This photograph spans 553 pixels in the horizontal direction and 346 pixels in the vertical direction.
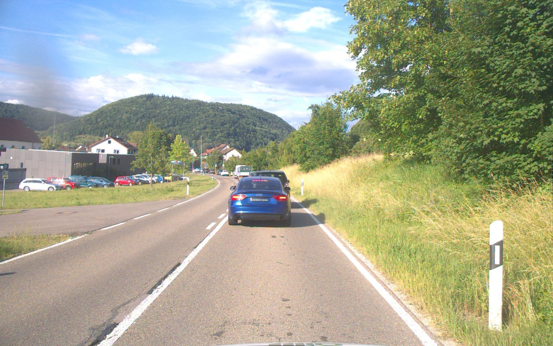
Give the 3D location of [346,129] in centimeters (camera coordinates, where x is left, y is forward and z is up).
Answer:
(-764, 5380, 454)

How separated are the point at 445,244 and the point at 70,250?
6.93 metres

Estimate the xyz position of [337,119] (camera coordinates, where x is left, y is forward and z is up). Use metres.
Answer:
(-6.39, 52.45, 5.42)

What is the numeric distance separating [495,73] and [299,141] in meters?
45.8

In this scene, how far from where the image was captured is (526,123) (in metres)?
12.1

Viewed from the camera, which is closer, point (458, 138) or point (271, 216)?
point (271, 216)

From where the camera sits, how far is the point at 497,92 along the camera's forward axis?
1444 centimetres

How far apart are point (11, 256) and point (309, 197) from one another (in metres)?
18.5

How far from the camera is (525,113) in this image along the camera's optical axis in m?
11.5

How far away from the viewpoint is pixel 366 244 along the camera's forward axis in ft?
31.2

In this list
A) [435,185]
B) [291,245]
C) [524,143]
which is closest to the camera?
[291,245]

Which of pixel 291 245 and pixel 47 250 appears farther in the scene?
pixel 291 245

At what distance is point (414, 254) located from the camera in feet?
27.0

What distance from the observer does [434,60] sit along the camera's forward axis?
56.2ft

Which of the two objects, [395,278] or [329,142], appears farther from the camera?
[329,142]

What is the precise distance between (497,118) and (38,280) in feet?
36.4

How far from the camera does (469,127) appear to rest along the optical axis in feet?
43.5

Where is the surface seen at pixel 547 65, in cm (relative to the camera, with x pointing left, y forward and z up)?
(-659, 1147, 245)

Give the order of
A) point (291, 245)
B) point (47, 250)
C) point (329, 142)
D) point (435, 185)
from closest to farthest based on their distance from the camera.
point (47, 250) < point (291, 245) < point (435, 185) < point (329, 142)

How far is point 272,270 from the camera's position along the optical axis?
7314 millimetres

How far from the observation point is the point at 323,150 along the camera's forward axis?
51540 millimetres

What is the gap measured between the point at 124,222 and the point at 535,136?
37.3 feet

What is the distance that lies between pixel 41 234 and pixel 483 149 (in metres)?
12.7
